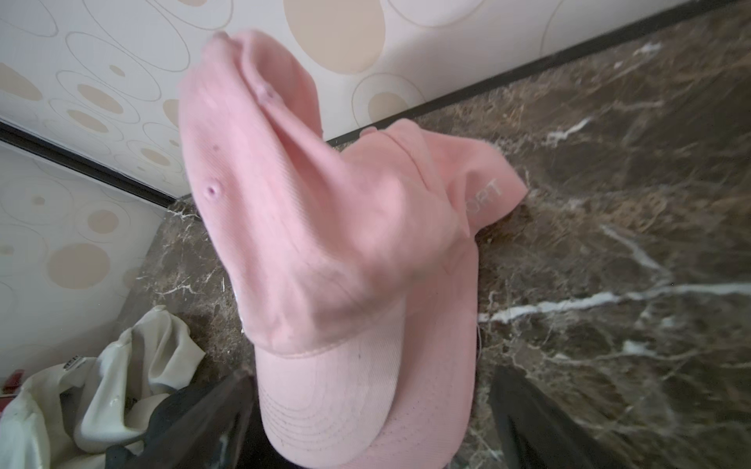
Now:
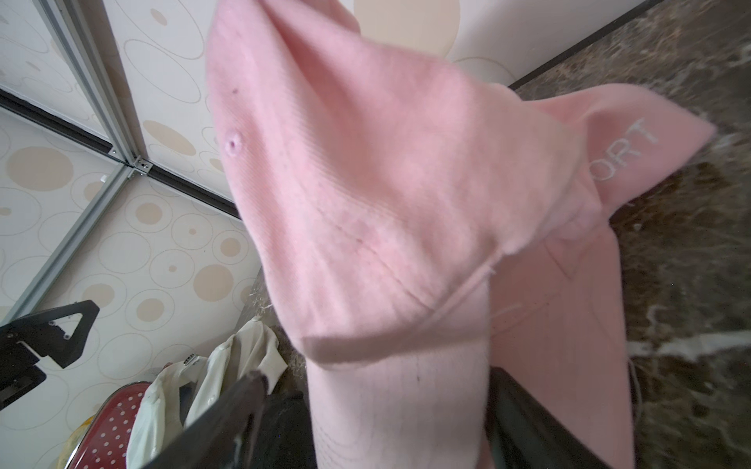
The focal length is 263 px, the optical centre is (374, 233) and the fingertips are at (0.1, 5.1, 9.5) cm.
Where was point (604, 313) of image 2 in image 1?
[467, 297]
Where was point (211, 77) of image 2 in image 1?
[190, 131]
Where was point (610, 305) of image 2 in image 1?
[471, 292]
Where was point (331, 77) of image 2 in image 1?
[312, 167]
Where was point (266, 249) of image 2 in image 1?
[242, 275]
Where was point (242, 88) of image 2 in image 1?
[223, 147]
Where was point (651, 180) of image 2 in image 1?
[496, 217]
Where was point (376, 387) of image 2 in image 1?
[329, 366]
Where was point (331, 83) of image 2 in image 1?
[312, 171]
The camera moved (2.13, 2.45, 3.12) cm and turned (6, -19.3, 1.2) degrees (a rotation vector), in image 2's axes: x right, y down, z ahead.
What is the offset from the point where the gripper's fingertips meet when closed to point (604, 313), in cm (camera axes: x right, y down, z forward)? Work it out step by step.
In image 1: (467, 297)
Lens distortion: small
Without the rotation = (467, 297) rotated by (-6, 19.3, -1.2) degrees = (594, 341)
Parallax in y = 341 - 313 = 28 px
Pixels from centre = 341 - 233 = 108 px
Depth = (focal length * move down - pixels from centre * move ahead) / parallax = (263 * 2.45 - 108 * 3.12) / 28 = (644.35 - 336.96) / 28 = 307.39 / 28 = 11.0 cm
Right of the camera: about 9.7 cm
Down from the camera: about 3.1 cm
From the fingertips = (right, down, depth) - fingertips = (9.7, 3.1, 11.0) - (0.1, 5.1, 9.5) = (9.6, -2.0, 1.5) cm
If I closed now, would that point be between the fingertips? no
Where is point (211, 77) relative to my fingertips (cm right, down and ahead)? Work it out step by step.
In image 1: (190, 131)
Lens distortion: small
Without the rotation = (190, 131) rotated by (-6, 19.3, -1.2) degrees = (302, 176)
Parallax in y = 176 - 77 = 99 px
Pixels from centre = 176 - 233 = -57 px
Depth = (focal length * move down - pixels from centre * move ahead) / parallax = (263 * 2.45 - (-57) * 3.12) / 99 = (644.35 - (-177.84)) / 99 = 822.19 / 99 = 8.3 cm
Right of the camera: about -5.2 cm
Down from the camera: about -4.6 cm
From the fingertips = (right, down, depth) - fingertips = (-5.2, -4.6, 8.3) - (0.1, 5.1, 9.5) = (-5.3, -9.7, -1.2) cm
If I closed now, would that point be between the fingertips? no
